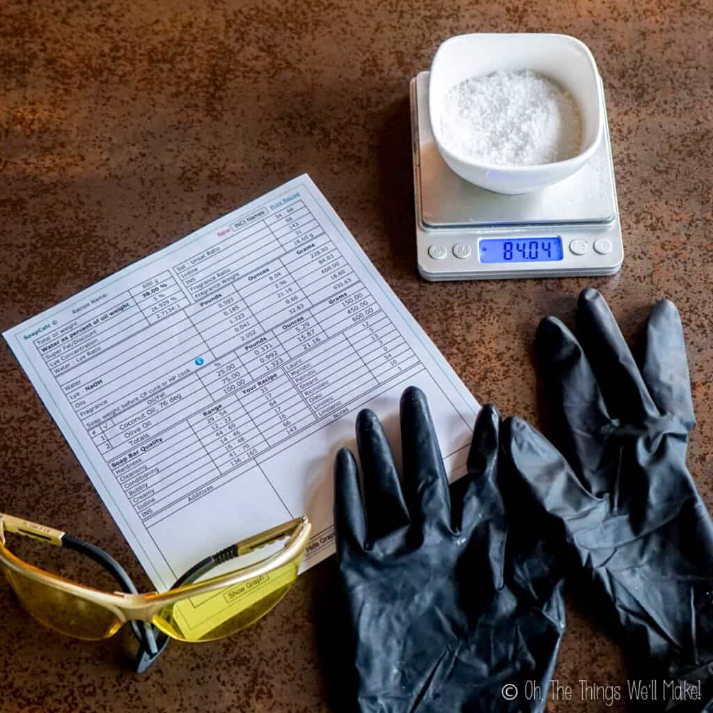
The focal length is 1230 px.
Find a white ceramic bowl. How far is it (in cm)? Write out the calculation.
Position in the image: (516, 58)
Edge pixels: (432, 69), (602, 127)
Apparent size = √((602 - 432)² + (127 - 69)²) = 180 px
Actual size ≈ 10.2 cm
Depth = focal length · actual size / apparent size = 1230 · 10.2 / 180 = 69.7 cm
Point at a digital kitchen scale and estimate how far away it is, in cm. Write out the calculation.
Position in the image: (510, 220)
Edge pixels: (415, 193), (622, 244)
Apparent size = √((622 - 415)² + (244 - 193)²) = 213 px
Actual size ≈ 12.3 cm
Depth = focal length · actual size / apparent size = 1230 · 12.3 / 213 = 71.0 cm
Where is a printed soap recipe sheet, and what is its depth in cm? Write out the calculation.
Position in the image: (232, 378)
Edge pixels: (19, 513), (407, 314)
Apparent size = √((407 - 19)² + (513 - 314)²) = 436 px
Actual size ≈ 24.6 cm
Depth = focal length · actual size / apparent size = 1230 · 24.6 / 436 = 69.4 cm
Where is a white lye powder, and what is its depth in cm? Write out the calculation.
Position in the image: (512, 120)
Edge pixels: (442, 114), (581, 125)
Apparent size = √((581 - 442)² + (125 - 114)²) = 139 px
Actual size ≈ 7.9 cm
Depth = focal length · actual size / apparent size = 1230 · 7.9 / 139 = 69.9 cm
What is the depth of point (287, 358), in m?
0.70
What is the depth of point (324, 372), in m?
0.69
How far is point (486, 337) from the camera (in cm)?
70.6
